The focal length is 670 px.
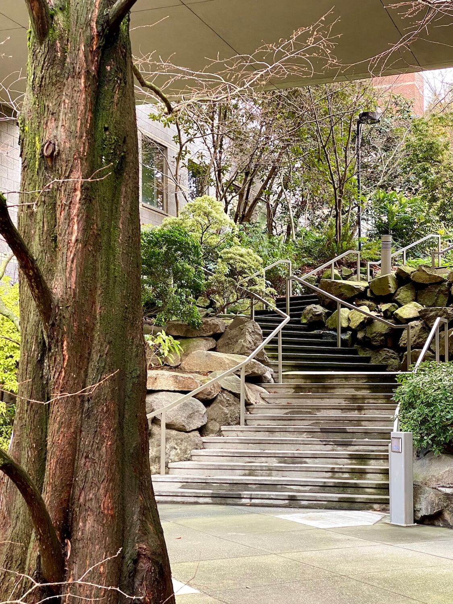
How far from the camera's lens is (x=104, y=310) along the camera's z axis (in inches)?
121

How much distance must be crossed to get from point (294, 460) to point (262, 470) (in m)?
0.50

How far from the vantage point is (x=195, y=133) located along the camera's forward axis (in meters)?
18.4

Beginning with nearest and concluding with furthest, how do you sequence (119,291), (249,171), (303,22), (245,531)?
1. (119,291)
2. (245,531)
3. (303,22)
4. (249,171)

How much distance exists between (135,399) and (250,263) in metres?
9.90

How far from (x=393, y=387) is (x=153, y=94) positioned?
664 cm

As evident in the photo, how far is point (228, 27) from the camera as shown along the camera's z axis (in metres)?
8.16

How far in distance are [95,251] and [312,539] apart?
408 cm

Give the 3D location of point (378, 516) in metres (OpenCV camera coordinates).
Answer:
(1.70, 2.39, 7.45)

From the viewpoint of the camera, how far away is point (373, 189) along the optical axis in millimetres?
24203

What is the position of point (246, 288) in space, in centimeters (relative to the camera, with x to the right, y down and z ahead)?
(39, -27, 1311)

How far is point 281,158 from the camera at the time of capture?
2017cm

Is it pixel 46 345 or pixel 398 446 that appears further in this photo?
pixel 398 446

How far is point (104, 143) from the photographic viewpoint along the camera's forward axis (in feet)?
10.4

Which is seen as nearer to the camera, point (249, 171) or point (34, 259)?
point (34, 259)

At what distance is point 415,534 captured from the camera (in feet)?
20.9

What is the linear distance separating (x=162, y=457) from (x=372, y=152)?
1873cm

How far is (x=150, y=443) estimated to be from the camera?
9.84m

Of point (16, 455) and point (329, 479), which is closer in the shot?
point (16, 455)

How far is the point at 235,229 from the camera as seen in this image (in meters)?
14.2

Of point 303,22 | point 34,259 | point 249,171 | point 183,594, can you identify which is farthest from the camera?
point 249,171

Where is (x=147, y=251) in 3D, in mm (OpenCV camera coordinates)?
(-1401, -909, 11906)

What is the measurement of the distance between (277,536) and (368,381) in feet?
22.0
